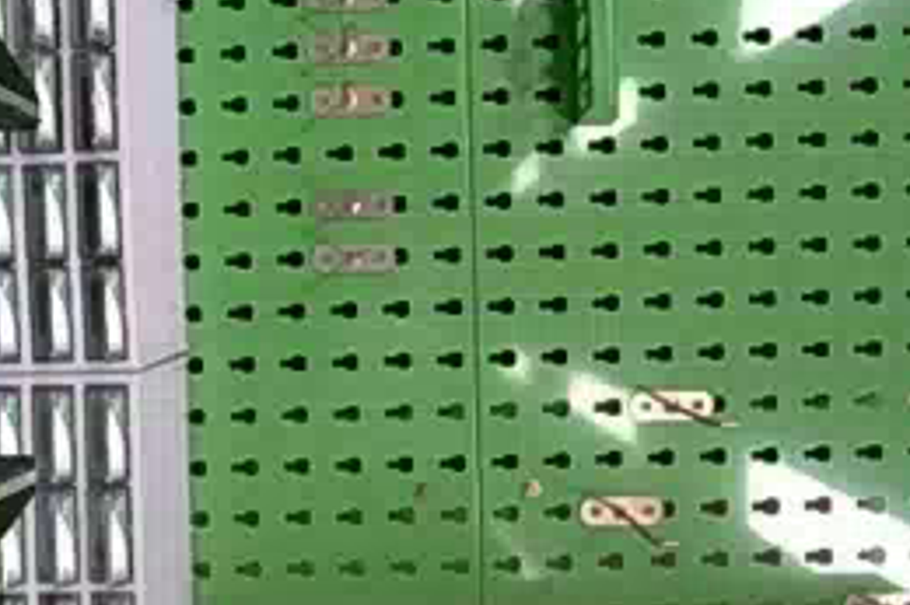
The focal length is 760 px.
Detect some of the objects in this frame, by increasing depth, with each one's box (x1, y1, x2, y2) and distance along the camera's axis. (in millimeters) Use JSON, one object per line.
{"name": "small metal bracket", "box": [630, 392, 718, 423], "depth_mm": 720}
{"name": "small metal bracket", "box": [578, 497, 665, 528], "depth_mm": 721}
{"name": "small metal bracket", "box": [308, 28, 392, 66], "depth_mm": 722}
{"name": "small metal bracket", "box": [312, 84, 392, 119], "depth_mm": 723}
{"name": "small metal bracket", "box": [312, 192, 396, 220], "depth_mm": 726}
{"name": "small metal bracket", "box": [312, 245, 399, 273], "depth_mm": 727}

